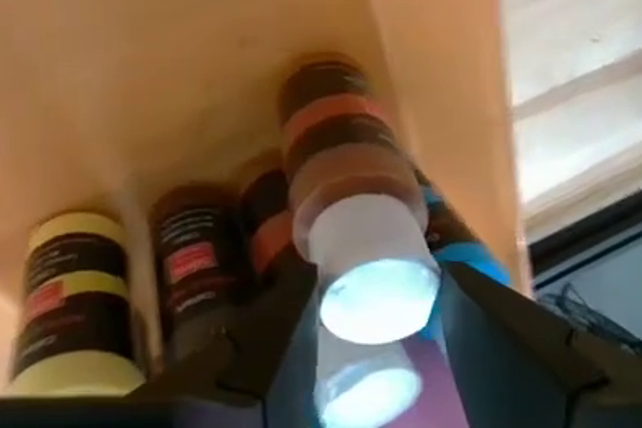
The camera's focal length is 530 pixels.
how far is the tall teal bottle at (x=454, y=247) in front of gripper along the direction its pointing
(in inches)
2.0 inches
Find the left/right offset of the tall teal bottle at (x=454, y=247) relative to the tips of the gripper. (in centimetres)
right 2.6 centimetres
